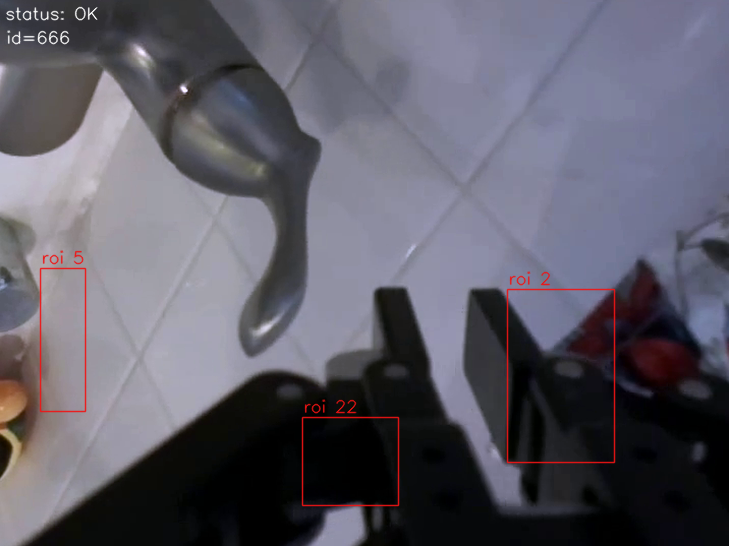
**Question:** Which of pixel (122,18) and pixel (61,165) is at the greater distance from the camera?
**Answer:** Pixel (61,165)

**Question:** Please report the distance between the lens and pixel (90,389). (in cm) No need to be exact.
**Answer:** 49cm

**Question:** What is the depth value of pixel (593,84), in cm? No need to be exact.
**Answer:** 25cm

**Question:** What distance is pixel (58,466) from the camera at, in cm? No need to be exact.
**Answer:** 52cm

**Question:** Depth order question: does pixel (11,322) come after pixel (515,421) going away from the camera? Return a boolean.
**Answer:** True

